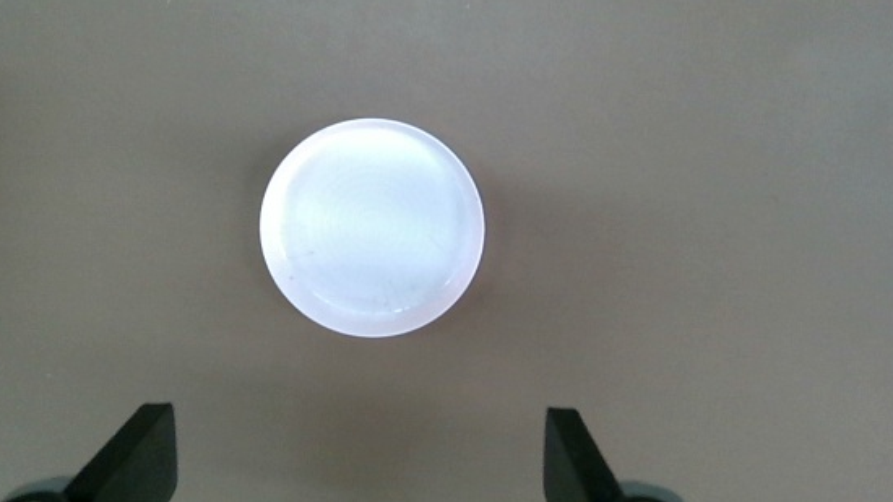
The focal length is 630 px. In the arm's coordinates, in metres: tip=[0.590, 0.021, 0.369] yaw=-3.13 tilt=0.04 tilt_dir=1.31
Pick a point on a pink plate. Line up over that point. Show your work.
Pink plate: at (372, 225)
Going straight down, the gripper lands at: (395, 199)
Offset right in the image ≈ -0.019 m
Offset up in the image ≈ -0.022 m
Image right, in the arm's axes = (cos(yaw), sin(yaw)) = (cos(-3.13), sin(-3.13)) = (-1.000, -0.012)
Image up, in the arm's axes = (-sin(yaw), cos(yaw)) = (0.012, -1.000)
Move = offset right × image right + offset up × image up = -0.019 × (-1.000, -0.012) + (-0.022) × (0.012, -1.000) = (0.019, 0.022) m
New position = tip + move = (0.590, 0.021) + (0.019, 0.022) = (0.609, 0.043) m
Length of the move = √(0.019² + 0.022²) = 0.029 m
Lined up before the move (within 0.02 m)? 0.029 ≥ 0.02, so no
